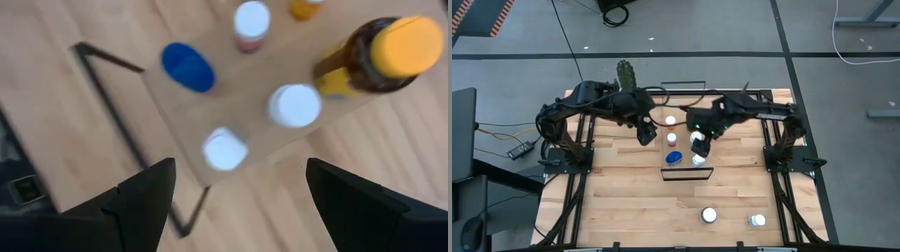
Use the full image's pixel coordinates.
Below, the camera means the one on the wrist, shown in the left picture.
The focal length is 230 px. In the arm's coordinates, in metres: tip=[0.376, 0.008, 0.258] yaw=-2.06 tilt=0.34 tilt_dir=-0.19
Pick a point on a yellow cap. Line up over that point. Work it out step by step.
Yellow cap: pixel (378, 59)
Where the gripper would land: (245, 135)
Offset right in the image ≈ 0.114 m
Offset up in the image ≈ 0.074 m
Image right, in the arm's axes = (cos(yaw), sin(yaw)) = (cos(-2.06), sin(-2.06)) = (-0.470, -0.883)
Image up, in the arm's axes = (-sin(yaw), cos(yaw)) = (0.883, -0.470)
Move = offset right · image right + offset up · image up = 0.114 · (-0.470, -0.883) + 0.074 · (0.883, -0.470) = (0.012, -0.135) m
Target = tip + move = (0.376, 0.008) + (0.012, -0.135) = (0.388, -0.127) m
Length of the move = √(0.012² + (-0.135)²) = 0.136 m
Lined up to begin with (within 0.02 m)? 0.136 ≥ 0.02, so no
